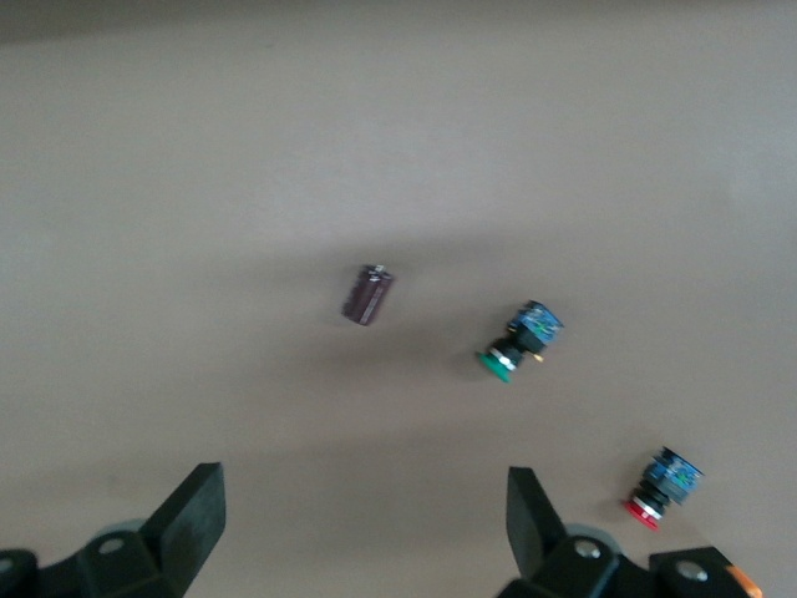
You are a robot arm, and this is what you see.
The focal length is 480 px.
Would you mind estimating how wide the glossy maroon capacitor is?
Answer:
2.9 centimeters
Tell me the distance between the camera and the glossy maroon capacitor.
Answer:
43.6 centimeters
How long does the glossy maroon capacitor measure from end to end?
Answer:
5.6 centimeters
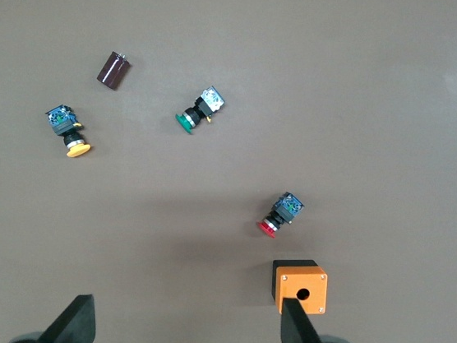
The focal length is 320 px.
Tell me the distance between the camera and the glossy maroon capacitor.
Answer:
49.6 centimeters
